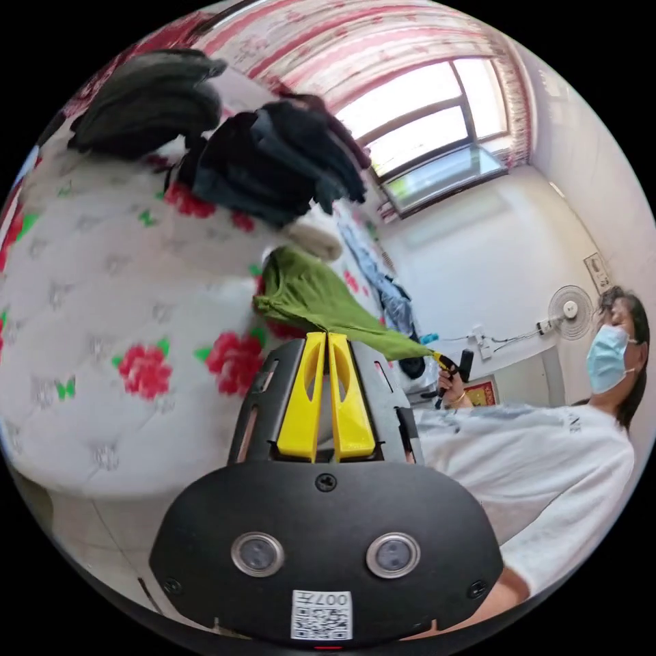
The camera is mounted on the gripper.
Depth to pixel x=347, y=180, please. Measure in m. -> 0.51 m.
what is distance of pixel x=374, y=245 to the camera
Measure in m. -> 2.24 m.
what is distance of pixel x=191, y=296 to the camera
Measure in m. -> 0.34 m.
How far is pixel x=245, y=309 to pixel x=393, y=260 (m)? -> 2.45 m.
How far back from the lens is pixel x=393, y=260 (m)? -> 2.43 m.
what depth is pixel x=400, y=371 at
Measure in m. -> 1.24 m.
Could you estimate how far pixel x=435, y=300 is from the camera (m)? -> 2.10 m.
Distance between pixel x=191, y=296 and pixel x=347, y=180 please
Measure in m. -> 0.57 m.
